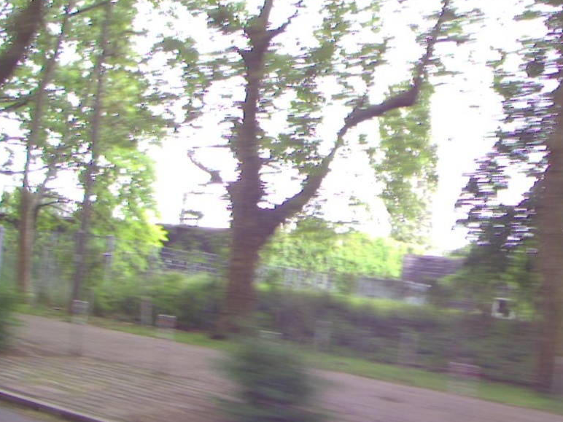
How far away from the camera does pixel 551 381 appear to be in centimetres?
1270

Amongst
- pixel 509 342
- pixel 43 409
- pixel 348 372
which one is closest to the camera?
pixel 43 409

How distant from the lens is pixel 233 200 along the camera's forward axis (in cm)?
1892

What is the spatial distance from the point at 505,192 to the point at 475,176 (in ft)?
8.45

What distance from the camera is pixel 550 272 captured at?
13043 mm

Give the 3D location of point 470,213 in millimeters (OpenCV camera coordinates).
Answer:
(6140, 39, 23101)

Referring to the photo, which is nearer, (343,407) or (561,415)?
(343,407)

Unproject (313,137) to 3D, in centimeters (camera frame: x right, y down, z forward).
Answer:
(38, -77, 816)

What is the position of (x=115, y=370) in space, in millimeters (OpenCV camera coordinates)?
(-2618, 2456, 11608)

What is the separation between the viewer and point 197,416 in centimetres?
846

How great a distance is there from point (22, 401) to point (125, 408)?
3.82ft

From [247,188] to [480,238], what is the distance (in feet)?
21.4

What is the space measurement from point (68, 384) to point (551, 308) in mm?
8482

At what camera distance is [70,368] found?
37.1ft

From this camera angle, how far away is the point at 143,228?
38.7 metres

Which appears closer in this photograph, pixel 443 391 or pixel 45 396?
pixel 45 396

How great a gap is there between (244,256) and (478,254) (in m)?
6.61

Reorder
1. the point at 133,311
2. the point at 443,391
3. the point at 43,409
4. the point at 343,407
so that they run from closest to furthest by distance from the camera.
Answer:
the point at 43,409, the point at 343,407, the point at 443,391, the point at 133,311

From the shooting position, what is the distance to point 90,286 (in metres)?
22.9

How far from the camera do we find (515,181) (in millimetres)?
23796

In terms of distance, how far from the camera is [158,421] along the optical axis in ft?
26.3

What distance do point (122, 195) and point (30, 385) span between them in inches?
1184

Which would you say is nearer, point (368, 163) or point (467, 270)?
point (467, 270)
